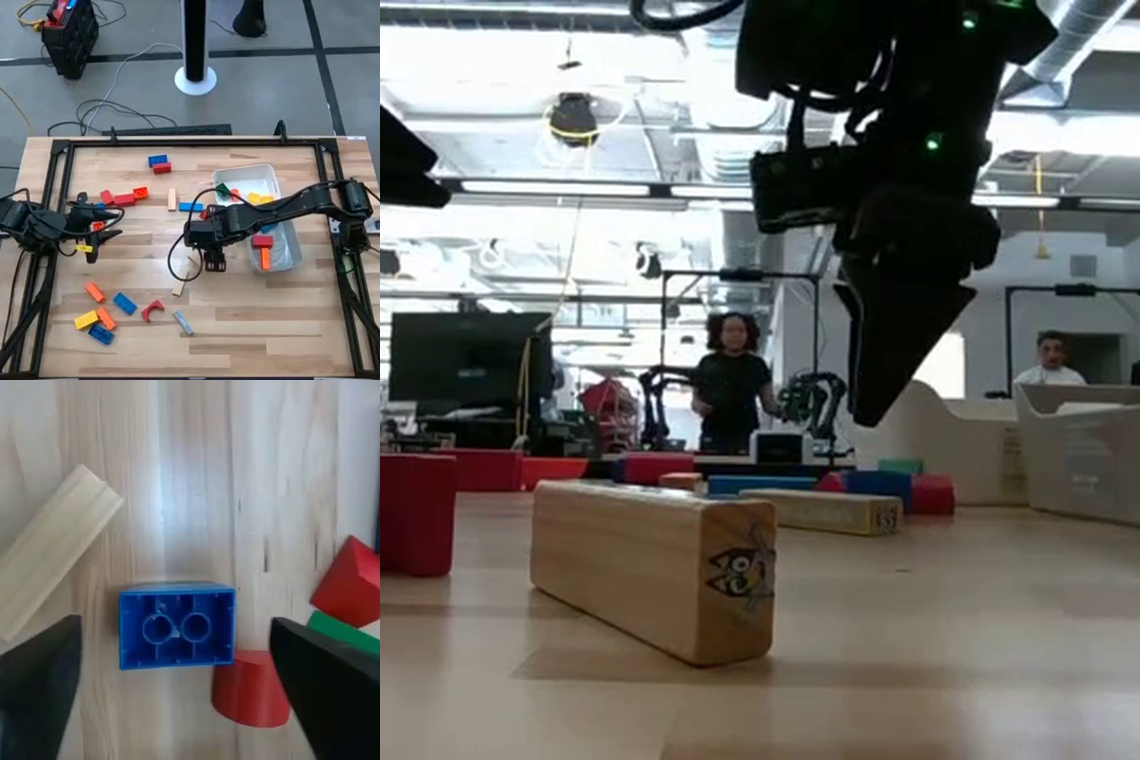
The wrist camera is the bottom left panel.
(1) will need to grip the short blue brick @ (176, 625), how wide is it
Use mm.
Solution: 33
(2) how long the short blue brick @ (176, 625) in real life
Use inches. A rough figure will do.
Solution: 2
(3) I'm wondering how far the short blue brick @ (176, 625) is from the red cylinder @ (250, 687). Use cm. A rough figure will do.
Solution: 5
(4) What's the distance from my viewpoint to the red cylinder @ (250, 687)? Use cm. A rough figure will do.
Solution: 15
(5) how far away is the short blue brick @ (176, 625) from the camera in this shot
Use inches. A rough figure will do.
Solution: 6
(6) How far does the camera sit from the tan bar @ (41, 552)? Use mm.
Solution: 137
